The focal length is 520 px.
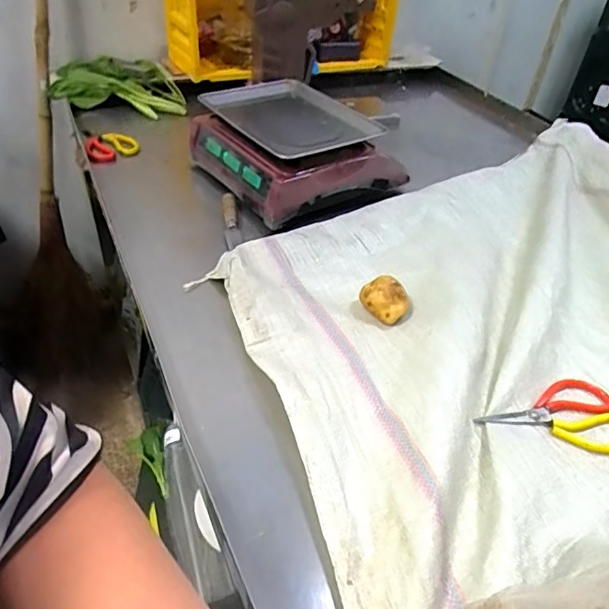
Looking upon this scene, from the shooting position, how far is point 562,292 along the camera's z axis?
786 mm

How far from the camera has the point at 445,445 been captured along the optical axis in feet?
1.850

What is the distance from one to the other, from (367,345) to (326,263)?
0.590 feet

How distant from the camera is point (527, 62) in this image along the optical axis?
201.9 cm

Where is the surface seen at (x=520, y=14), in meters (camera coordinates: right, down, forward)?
(0.789, -1.058, 1.883)

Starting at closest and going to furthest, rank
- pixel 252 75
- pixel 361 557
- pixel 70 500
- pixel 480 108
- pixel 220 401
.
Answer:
pixel 70 500 → pixel 361 557 → pixel 220 401 → pixel 252 75 → pixel 480 108

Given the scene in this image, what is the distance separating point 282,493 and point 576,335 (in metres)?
0.485

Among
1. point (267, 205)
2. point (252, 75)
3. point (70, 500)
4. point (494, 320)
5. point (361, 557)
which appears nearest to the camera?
point (70, 500)

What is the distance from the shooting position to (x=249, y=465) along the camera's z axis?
0.571m

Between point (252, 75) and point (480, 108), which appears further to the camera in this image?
point (480, 108)

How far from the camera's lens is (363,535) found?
50.2cm

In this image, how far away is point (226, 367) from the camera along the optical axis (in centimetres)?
68.2

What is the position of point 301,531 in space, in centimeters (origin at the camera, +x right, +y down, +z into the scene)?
(-0.3, 22.4, 50.9)

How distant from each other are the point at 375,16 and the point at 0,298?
147.4 cm

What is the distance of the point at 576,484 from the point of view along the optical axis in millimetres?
570

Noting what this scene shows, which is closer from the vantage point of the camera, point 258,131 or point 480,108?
point 258,131

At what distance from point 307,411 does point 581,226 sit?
71.1 centimetres

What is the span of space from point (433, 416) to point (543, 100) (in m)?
1.998

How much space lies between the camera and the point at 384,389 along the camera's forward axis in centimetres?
65.5

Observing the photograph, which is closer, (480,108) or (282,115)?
(282,115)

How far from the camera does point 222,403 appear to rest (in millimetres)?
647

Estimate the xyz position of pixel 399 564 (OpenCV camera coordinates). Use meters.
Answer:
(0.087, 0.240, 0.476)

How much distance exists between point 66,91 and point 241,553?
45.62 inches
